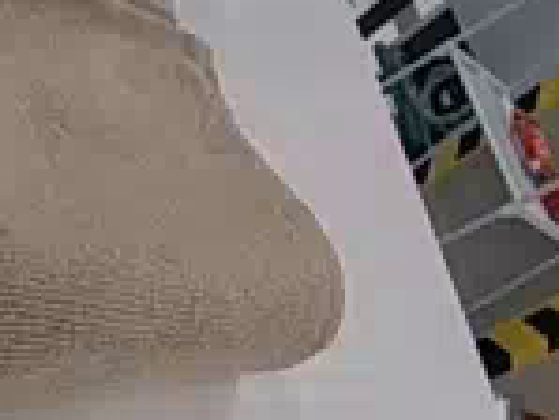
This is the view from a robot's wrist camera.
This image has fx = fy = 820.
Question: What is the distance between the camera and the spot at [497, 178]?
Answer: 244.1 centimetres

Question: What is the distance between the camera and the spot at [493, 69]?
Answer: 258.7 centimetres

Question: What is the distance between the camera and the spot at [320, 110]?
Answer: 53.0 centimetres

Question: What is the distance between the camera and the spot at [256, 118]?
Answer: 46.7 centimetres

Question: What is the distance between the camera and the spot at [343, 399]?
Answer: 37.6 centimetres

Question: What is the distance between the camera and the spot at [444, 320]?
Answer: 49.4 centimetres

